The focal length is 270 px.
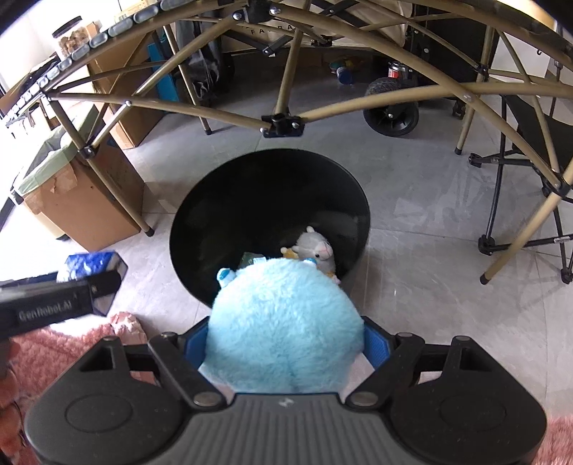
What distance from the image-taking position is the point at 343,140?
2.366 feet

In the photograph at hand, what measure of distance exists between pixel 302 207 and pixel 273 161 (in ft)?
0.310

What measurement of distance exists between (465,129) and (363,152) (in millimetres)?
322

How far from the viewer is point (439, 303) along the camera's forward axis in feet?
1.538

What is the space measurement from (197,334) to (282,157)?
0.914 feet

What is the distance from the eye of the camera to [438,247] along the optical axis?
525 millimetres

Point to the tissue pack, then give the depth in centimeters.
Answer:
[93,265], 15.7 centimeters

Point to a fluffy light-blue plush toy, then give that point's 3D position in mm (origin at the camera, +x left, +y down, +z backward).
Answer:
(285,322), at (1, 27, -108)

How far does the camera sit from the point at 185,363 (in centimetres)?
7.2

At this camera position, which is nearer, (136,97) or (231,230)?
(136,97)

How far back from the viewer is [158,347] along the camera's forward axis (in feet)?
0.266

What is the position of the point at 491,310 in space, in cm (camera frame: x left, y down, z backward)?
(-43.4, 11.2, -43.7)

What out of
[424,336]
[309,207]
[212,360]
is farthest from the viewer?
[424,336]

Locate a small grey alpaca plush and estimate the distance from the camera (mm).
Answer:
(315, 250), 420 mm

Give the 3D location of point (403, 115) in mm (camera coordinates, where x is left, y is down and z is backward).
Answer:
(-332, -413, -638)

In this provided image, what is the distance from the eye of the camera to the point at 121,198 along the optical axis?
51.7 centimetres

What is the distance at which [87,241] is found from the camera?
61.0 cm

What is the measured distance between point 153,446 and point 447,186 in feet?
2.476

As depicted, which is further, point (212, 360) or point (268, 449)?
point (212, 360)

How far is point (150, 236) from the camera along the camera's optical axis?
648 mm
